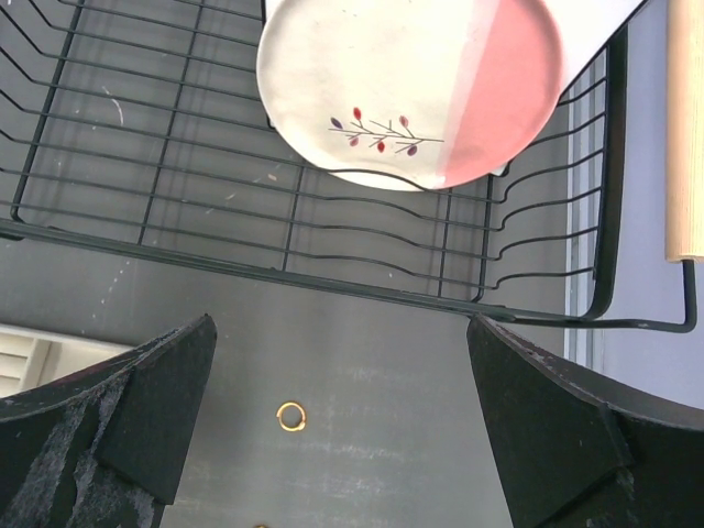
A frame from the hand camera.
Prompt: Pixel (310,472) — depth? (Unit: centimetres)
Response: ~35.3 centimetres.

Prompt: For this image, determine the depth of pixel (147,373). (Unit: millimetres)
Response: ~99 millimetres.

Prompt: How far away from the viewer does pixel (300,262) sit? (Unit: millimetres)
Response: ~382 millimetres.

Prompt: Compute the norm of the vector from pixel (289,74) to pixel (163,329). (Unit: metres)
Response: ~0.227 metres.

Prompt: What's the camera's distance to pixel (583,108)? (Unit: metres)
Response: ~0.437 metres.

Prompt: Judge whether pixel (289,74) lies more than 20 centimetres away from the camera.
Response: Yep.

